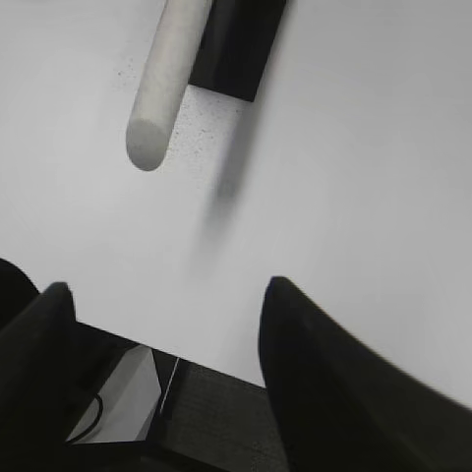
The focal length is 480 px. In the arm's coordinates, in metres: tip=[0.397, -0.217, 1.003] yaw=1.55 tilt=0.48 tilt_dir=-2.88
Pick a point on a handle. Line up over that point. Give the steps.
Handle: pixel (184, 17)
Spot straight below the gripper: (209, 264)
Offset right in the image: about -0.002 m
Offset up in the image: about 0.109 m
Image right, in the arm's axes = (cos(yaw), sin(yaw)) = (cos(1.55), sin(1.55)) = (0.021, 1.000)
Image up, in the arm's axes = (-sin(yaw), cos(yaw)) = (-1.000, 0.021)
Move = offset right * image right + offset up * image up = -0.002 * (0.021, 1.000) + 0.109 * (-1.000, 0.021) = (-0.109, 0.000) m
Target = tip + move = (0.397, -0.217) + (-0.109, 0.000) = (0.288, -0.217) m
Distance to move = sqrt((-0.109)^2 + 0.000^2) = 0.109 m
Already lined up (within 0.02 m)? 0.109 >= 0.02, so no
